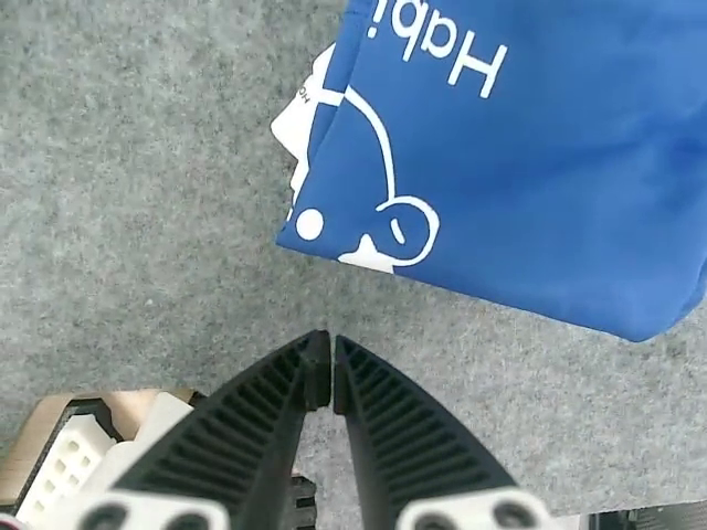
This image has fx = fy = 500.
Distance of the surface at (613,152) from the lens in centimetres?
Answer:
~18.3 centimetres
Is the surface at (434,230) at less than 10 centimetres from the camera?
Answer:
no
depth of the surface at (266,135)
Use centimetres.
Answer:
~22.1 centimetres
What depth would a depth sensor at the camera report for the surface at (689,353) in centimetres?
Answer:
~28.8 centimetres
